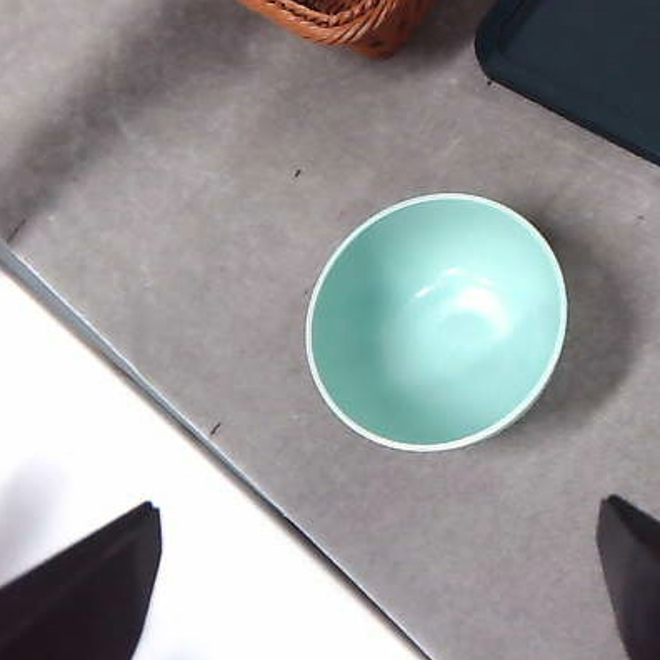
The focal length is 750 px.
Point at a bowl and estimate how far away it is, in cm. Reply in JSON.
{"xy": [439, 304], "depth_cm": 39.1}
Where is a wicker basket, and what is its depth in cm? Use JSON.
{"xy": [364, 4], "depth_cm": 39.1}
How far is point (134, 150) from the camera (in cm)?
50.4
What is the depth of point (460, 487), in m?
0.365
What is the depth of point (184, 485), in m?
0.417
